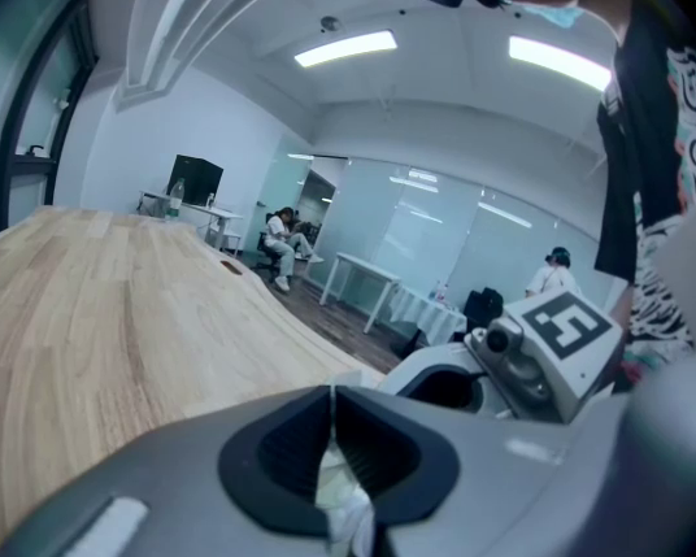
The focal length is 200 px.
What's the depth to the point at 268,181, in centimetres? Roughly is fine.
321 centimetres.
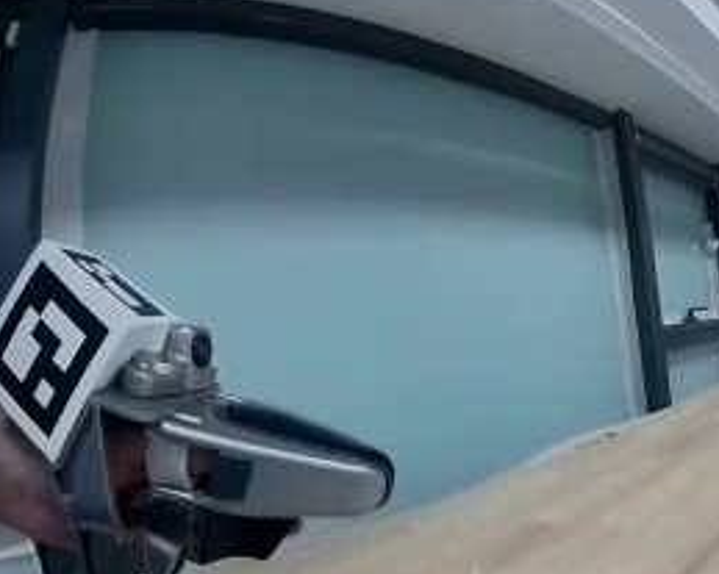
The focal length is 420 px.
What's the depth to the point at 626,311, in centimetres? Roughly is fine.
132 centimetres.
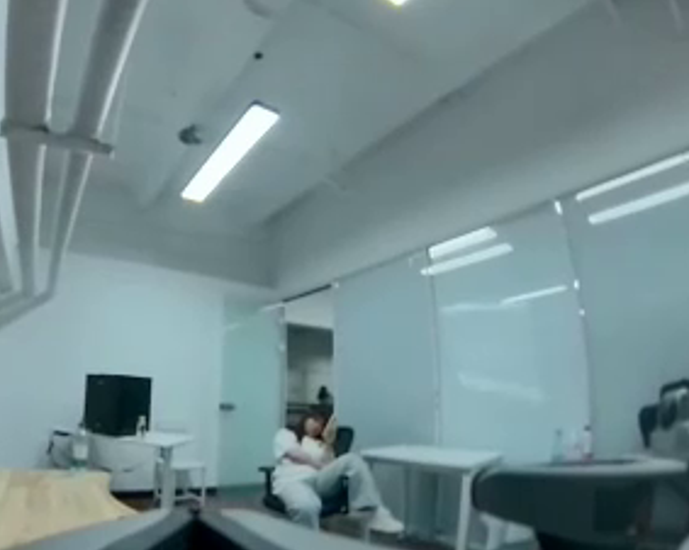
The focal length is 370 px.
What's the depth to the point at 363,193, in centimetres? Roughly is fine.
414 centimetres.
